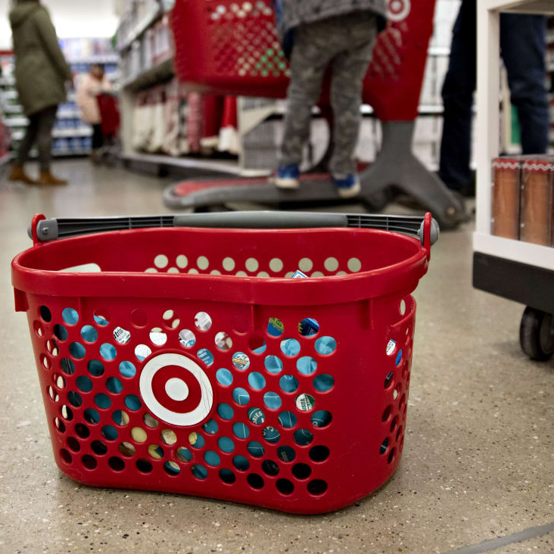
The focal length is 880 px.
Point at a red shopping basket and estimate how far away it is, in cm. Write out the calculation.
Location: (227, 350)
Opposite edges: (35, 339), (409, 361)
Size in the image = √((409 - 35)² + (361 - 339)²) = 375 px
Physical size ≈ 42.0 cm
Depth = focal length × physical size / size in the image = 880 × 42.0 / 375 = 98.6 cm
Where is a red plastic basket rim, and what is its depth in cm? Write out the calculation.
Location: (225, 283)
Opposite edges: (14, 275), (421, 275)
Size in the image = 421 - 14 = 407 px
Physical size ≈ 43.3 cm
Depth = focal length × physical size / size in the image = 880 × 43.3 / 407 = 93.6 cm
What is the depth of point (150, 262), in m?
1.236
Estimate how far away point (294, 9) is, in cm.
233.6
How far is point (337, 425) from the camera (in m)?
0.946
